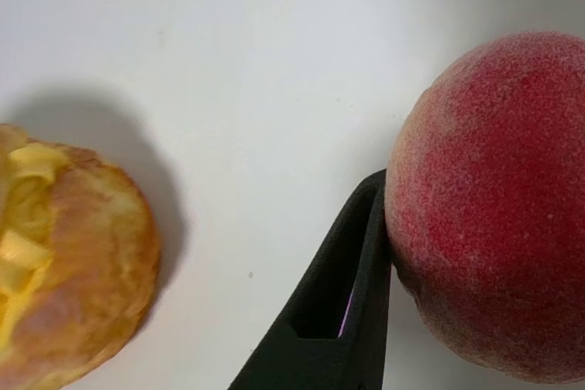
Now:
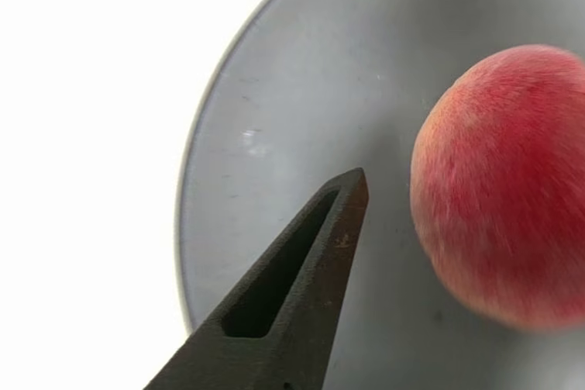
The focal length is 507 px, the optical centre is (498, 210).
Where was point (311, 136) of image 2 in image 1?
out of view
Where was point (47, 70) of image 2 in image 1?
out of view
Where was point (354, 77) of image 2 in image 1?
out of view
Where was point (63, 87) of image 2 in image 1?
out of view
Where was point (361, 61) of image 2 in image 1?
out of view
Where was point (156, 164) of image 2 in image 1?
out of view
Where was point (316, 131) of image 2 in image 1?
out of view
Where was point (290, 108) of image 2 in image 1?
out of view
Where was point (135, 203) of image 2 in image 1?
out of view
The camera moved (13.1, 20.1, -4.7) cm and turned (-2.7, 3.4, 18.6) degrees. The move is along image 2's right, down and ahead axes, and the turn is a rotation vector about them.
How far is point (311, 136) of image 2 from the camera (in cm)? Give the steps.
Same point in image 1: out of view, so can't triangulate
Depth ≈ 18.3 cm
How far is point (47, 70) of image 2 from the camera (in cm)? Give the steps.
Same point in image 1: out of view, so can't triangulate
Depth ≈ 20.1 cm
